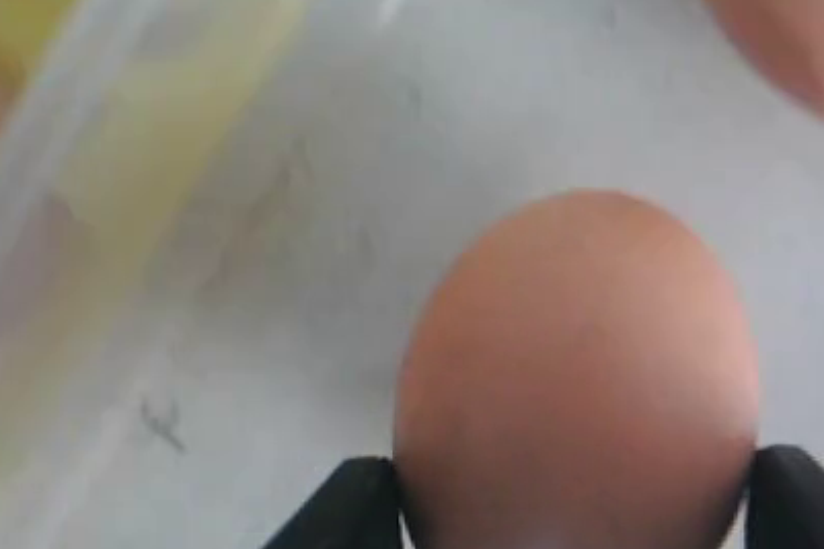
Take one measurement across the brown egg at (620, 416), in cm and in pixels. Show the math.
True span ~ 4.0 cm
Opposite edges: (397, 416), (755, 416)
Span in pixels = 755 - 397 = 358 px
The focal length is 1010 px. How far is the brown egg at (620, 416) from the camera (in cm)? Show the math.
Distance = focal length * true span / span in pixels = 1010 * 4.0 / 358 = 11.3 cm
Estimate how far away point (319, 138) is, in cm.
14.9
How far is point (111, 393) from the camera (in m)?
0.16
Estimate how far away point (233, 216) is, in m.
0.15
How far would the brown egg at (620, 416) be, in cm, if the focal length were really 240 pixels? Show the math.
Distance = focal length * true span / span in pixels = 240 * 4.0 / 358 = 2.7 cm
